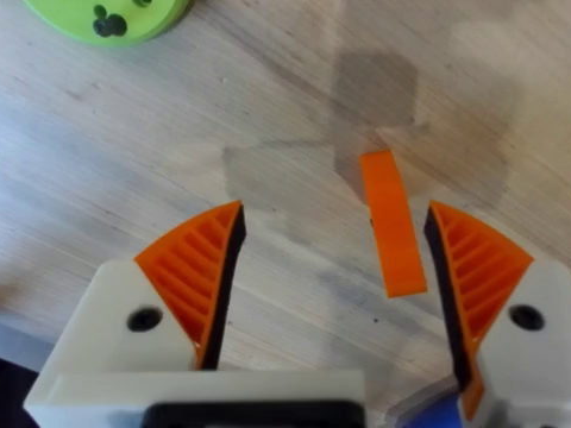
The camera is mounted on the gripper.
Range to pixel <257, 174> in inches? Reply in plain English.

In this image, the depth of pixel <257, 174> is roughly 11.0 in.

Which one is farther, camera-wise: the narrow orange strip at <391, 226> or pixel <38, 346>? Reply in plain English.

Between pixel <38, 346> and the narrow orange strip at <391, 226>, the one that lies farther from the camera is pixel <38, 346>.

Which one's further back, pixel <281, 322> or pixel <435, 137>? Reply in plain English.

Of pixel <281, 322> and pixel <435, 137>, the more remote from the camera is pixel <281, 322>.

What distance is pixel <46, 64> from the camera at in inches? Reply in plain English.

The camera is separated from pixel <46, 64> by 10.1 in.

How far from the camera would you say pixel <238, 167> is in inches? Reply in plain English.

The distance from the camera to pixel <238, 167> is 11.0 in.

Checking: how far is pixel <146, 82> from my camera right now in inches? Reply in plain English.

In camera coordinates, pixel <146, 82> has a depth of 10.1 in.

